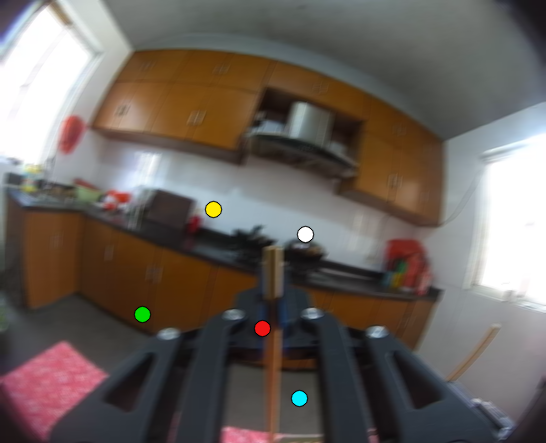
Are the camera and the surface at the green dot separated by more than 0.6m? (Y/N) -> Y
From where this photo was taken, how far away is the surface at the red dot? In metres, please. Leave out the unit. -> 0.07
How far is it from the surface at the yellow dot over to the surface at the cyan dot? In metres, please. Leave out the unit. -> 1.63
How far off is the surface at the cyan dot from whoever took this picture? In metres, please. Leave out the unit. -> 1.00
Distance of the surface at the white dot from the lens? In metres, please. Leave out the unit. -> 1.85
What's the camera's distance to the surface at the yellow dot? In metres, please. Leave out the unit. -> 1.78
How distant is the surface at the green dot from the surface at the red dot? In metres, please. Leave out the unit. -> 1.55
